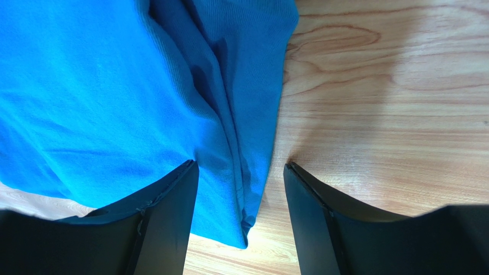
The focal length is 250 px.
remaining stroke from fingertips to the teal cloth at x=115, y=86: 0.020 m.
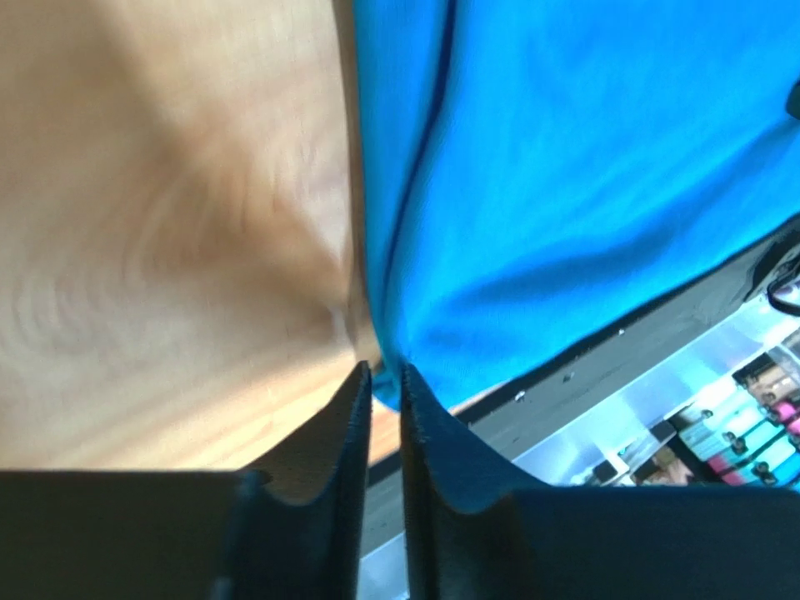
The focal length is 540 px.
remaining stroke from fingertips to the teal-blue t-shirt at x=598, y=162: 0.039 m.
